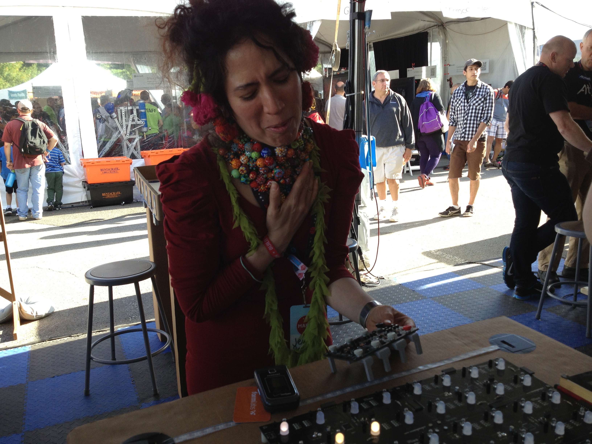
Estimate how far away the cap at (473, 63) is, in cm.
664.0
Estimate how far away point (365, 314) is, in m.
1.04
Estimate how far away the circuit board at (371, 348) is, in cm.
93.4
